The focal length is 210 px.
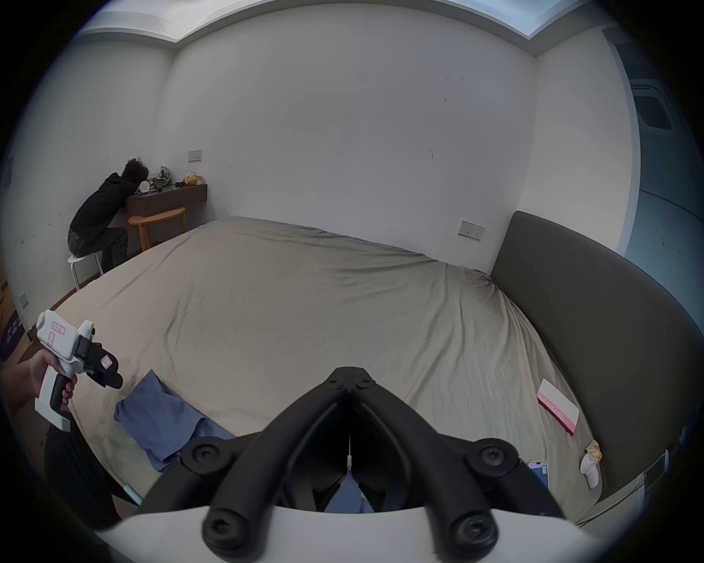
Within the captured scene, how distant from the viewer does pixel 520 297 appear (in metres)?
0.90

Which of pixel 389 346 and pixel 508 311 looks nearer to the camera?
pixel 389 346

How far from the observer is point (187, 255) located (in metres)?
0.77

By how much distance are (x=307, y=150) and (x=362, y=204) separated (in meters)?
0.51

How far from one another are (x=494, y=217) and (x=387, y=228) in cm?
74.4

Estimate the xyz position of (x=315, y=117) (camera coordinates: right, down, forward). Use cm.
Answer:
(-23.2, -102.6, 102.6)

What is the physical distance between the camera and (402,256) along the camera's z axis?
47.78 inches

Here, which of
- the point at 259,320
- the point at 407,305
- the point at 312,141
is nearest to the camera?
the point at 259,320

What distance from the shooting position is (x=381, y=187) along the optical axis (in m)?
1.18

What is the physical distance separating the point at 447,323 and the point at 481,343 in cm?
14.7

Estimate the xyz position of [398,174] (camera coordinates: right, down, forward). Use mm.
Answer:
(279, -649, 1134)

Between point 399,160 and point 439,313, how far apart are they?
921 millimetres

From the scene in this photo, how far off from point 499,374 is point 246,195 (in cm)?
174.8

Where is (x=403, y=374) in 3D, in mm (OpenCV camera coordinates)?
(127, 230, 477)

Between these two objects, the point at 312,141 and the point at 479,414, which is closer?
the point at 479,414

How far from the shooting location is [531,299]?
31.61 inches

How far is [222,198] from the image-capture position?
53.12 inches

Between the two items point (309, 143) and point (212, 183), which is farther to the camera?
point (212, 183)

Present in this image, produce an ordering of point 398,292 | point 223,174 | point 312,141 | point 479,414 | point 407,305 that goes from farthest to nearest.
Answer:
1. point 223,174
2. point 312,141
3. point 398,292
4. point 407,305
5. point 479,414

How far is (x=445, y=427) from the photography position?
1.155 ft

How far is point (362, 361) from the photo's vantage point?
0.49m

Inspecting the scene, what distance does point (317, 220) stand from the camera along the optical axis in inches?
52.77

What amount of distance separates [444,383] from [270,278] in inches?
26.54
